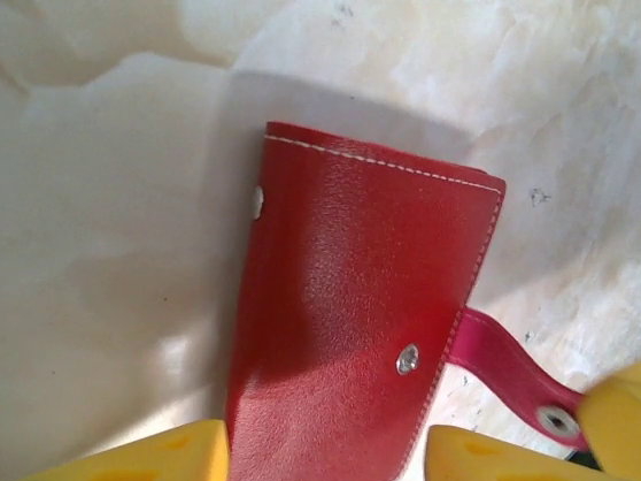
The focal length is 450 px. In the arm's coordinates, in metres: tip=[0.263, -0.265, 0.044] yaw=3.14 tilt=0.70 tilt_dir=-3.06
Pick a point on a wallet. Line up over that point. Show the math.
Wallet: at (370, 236)
Spot straight below the gripper: (285, 409)
Offset right in the picture: about 0.023 m
Offset up in the picture: about 0.038 m
Picture right, in the arm's axes = (cos(yaw), sin(yaw)) = (cos(3.14), sin(3.14)) = (-1.000, 0.002)
Picture up, in the arm's axes = (-sin(yaw), cos(yaw)) = (-0.002, -1.000)
Move = offset right * picture right + offset up * picture up = 0.023 * (-1.000, 0.002) + 0.038 * (-0.002, -1.000) = (-0.023, -0.038) m
New position = tip + move = (0.263, -0.265) + (-0.023, -0.038) = (0.240, -0.303) m
Length of the move = sqrt((-0.023)^2 + (-0.038)^2) = 0.044 m
Lined up before moving (within 0.02 m)? 0.044 >= 0.02, so no
